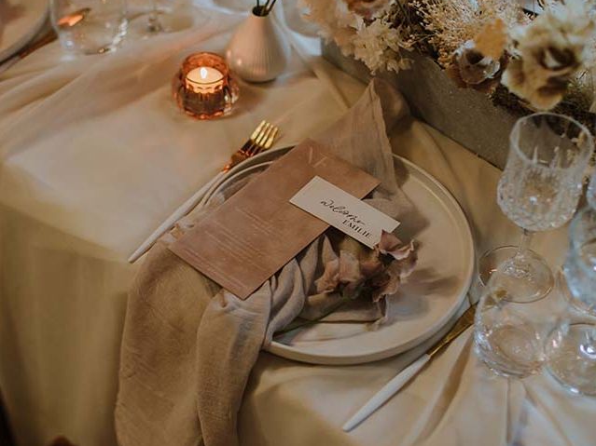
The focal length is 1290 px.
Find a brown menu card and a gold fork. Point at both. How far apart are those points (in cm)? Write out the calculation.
Brown menu card: at (267, 221), depth ≈ 124.9 cm
Gold fork: at (210, 187), depth ≈ 130.7 cm
Gap in the image plane ≈ 7.0 cm
Depth gap = 130.7 - 124.9 = 5.8 cm
Distance = √(gap in the image plane² + depth gap²) = √(7.0² + 5.8²) = 9.1 cm
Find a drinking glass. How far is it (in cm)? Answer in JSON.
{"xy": [538, 196], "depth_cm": 115.4}
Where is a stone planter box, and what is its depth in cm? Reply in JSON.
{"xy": [444, 104], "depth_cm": 136.6}
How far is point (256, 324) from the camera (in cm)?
115.9
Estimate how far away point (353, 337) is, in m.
1.180
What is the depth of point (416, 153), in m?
1.373
